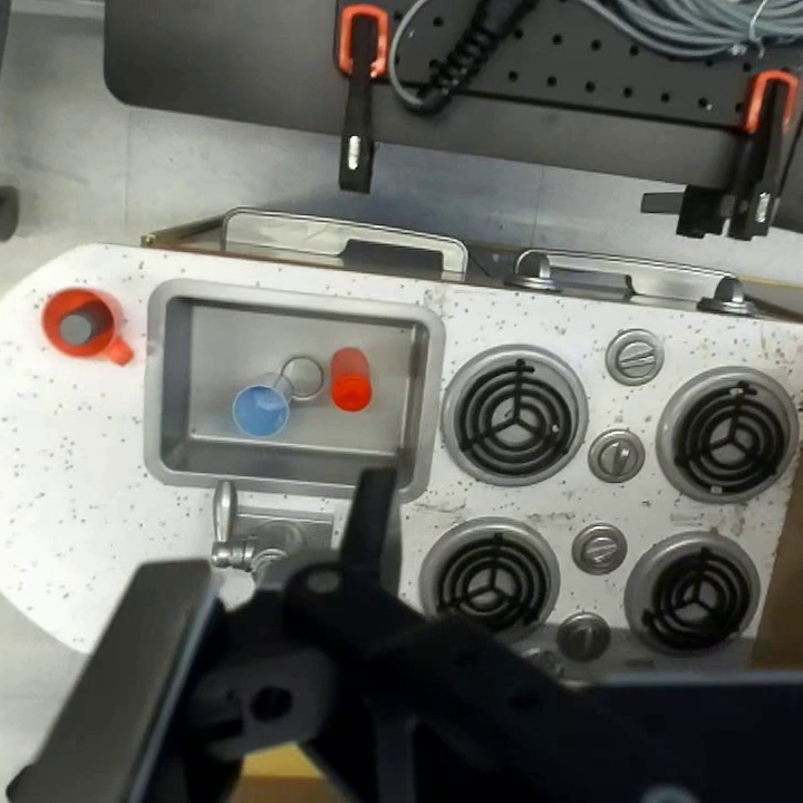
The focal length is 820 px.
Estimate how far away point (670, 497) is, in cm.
77.5
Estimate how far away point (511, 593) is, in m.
0.781
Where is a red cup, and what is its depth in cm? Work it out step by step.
Position in the image: (64, 300)
Edges: (84, 358), (94, 290)
Apparent span = sqrt((94 - 84)**2 + (358 - 290)**2) = 69 px
Actual span ~ 5.4 cm
Distance from the camera = focal length * actual span / apparent span = 820 * 5.4 / 69 = 64.2 cm
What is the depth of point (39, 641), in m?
1.351
